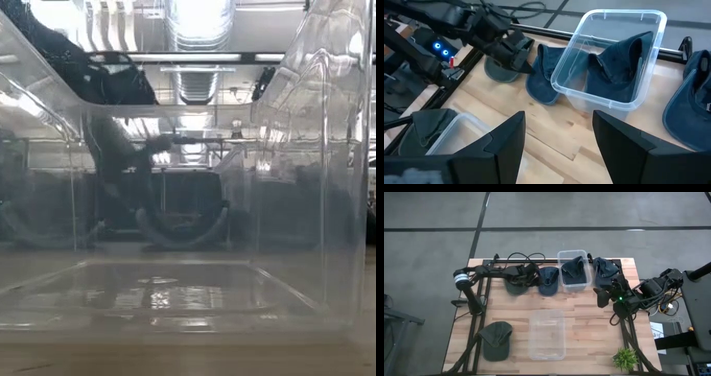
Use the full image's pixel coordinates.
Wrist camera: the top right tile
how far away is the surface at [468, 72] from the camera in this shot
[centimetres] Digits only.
74.2
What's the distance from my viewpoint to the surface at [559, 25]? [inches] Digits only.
79.1
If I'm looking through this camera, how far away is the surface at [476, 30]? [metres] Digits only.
0.382
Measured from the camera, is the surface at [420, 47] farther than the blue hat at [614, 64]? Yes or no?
yes
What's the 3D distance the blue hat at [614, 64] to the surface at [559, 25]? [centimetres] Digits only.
173.8
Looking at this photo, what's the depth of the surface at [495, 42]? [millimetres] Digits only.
421
